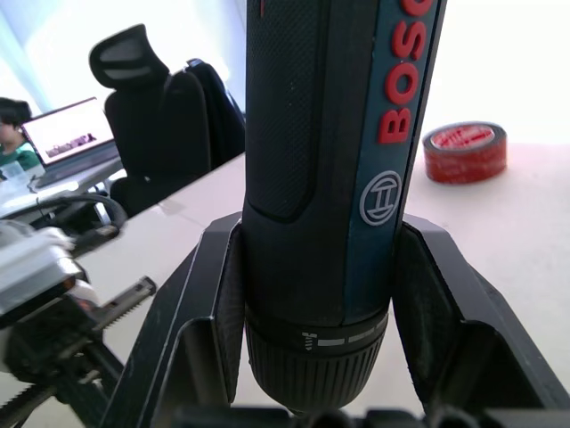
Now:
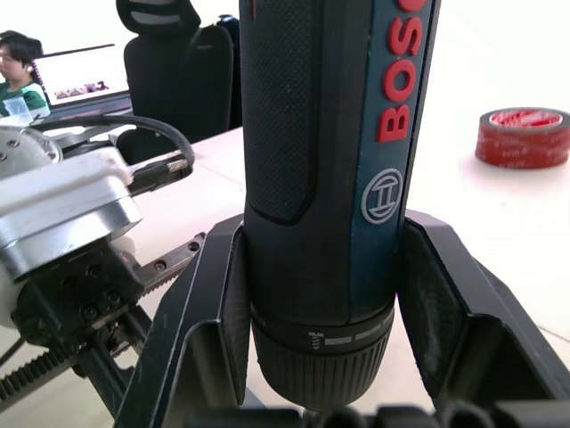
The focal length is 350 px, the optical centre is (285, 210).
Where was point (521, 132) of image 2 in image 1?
[457, 153]
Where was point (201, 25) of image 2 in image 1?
[171, 72]
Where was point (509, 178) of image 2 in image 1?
[454, 195]
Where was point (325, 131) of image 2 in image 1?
on the gripper
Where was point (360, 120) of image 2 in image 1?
on the gripper
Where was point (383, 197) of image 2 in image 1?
on the gripper
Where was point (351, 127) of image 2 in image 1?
on the gripper
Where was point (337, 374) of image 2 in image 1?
on the gripper
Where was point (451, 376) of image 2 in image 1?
on the gripper
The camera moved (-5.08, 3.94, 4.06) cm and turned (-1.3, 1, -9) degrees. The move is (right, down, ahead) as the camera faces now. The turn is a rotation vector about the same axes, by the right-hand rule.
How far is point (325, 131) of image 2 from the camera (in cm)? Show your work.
In image 1: it moves with the camera, so can't triangulate
Depth ≈ 6.2 cm
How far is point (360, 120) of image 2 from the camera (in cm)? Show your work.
In image 1: it moves with the camera, so can't triangulate
Depth ≈ 6.1 cm
